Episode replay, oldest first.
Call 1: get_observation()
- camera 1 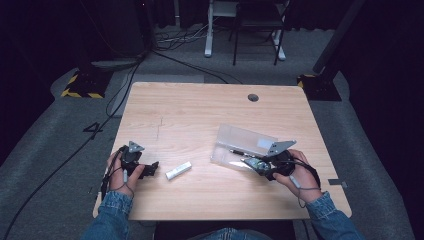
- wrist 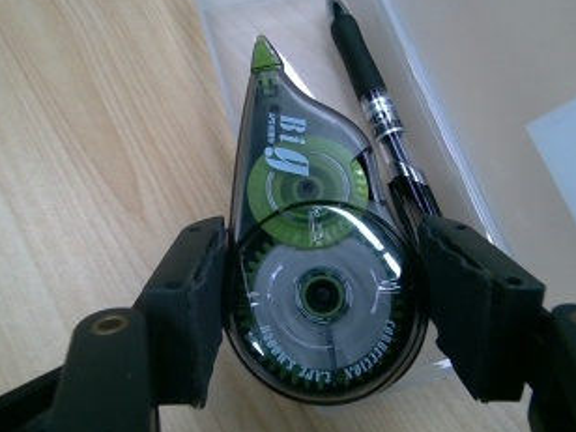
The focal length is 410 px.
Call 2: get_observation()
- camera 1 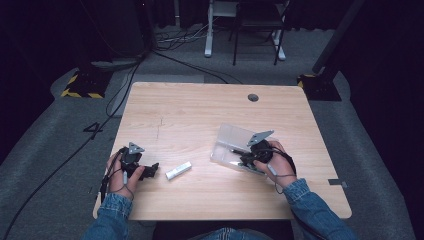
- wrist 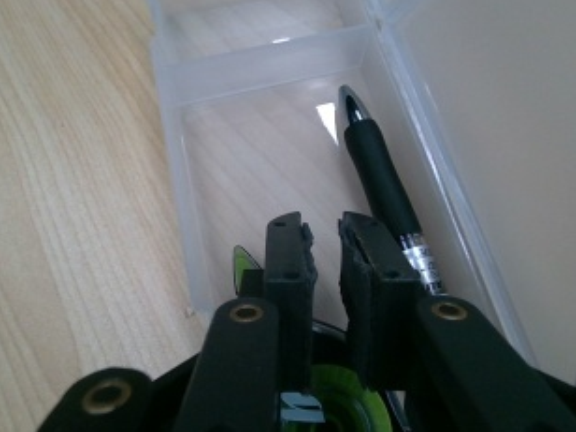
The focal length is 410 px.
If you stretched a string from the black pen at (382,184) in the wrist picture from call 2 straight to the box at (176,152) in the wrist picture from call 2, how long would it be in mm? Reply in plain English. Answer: Going straight from the black pen at (382,184) in the wrist picture from call 2 to the box at (176,152) in the wrist picture from call 2 covers 67 mm.
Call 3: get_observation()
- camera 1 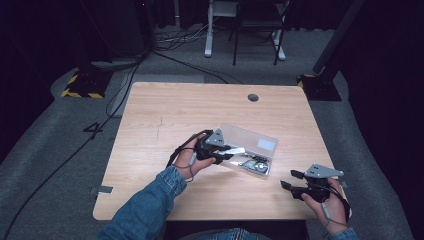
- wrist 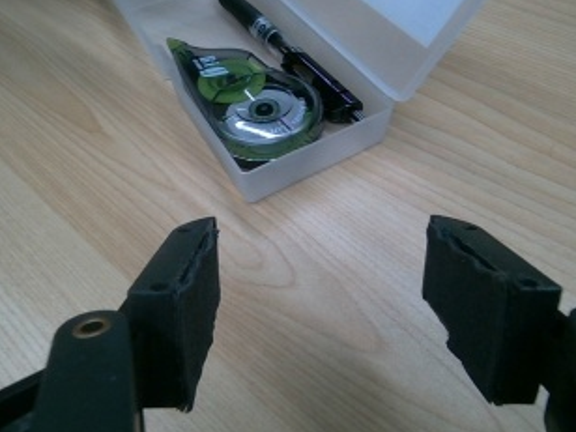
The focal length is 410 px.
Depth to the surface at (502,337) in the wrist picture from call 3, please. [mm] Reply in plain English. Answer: The z-distance from the camera to the surface at (502,337) in the wrist picture from call 3 is 69 mm.
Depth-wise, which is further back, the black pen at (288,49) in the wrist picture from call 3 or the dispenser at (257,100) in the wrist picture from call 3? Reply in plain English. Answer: As for the black pen at (288,49) in the wrist picture from call 3 and the dispenser at (257,100) in the wrist picture from call 3, the farther away is the black pen.
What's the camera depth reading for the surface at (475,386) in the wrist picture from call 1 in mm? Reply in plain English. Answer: The photo places the surface at (475,386) in the wrist picture from call 1 at a depth of 72 mm.
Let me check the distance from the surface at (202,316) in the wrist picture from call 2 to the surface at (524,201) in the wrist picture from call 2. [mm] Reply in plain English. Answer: distance from the surface at (202,316) in the wrist picture from call 2 to the surface at (524,201) in the wrist picture from call 2 is roughly 106 mm
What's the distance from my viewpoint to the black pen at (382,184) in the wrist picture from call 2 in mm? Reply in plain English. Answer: The photo places the black pen at (382,184) in the wrist picture from call 2 at a depth of 121 mm.
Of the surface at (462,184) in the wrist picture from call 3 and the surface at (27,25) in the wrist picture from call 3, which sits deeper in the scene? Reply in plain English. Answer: Out of the surface at (462,184) in the wrist picture from call 3 and the surface at (27,25) in the wrist picture from call 3, the one further from the camera is the surface at (27,25) in the wrist picture from call 3.
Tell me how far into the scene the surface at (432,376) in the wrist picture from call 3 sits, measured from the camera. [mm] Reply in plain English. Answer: Relative to the camera, the surface at (432,376) in the wrist picture from call 3 sits at a depth of 125 mm.
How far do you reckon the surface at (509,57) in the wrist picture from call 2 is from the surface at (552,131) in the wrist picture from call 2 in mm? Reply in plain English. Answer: The real-world distance between the surface at (509,57) in the wrist picture from call 2 and the surface at (552,131) in the wrist picture from call 2 is approximately 32 mm.
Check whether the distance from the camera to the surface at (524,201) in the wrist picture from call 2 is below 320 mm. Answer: yes
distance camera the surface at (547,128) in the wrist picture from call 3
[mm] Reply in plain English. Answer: The depth of the surface at (547,128) in the wrist picture from call 3 is 182 mm.
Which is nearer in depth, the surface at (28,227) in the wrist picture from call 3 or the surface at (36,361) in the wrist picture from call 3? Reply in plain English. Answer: Of the two, the surface at (28,227) in the wrist picture from call 3 and the surface at (36,361) in the wrist picture from call 3, the one nearest the camera is the surface at (36,361) in the wrist picture from call 3.
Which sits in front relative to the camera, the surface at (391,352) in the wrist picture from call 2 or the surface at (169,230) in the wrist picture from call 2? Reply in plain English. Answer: Of the surface at (391,352) in the wrist picture from call 2 and the surface at (169,230) in the wrist picture from call 2, the camera is closer to the surface at (391,352) in the wrist picture from call 2.
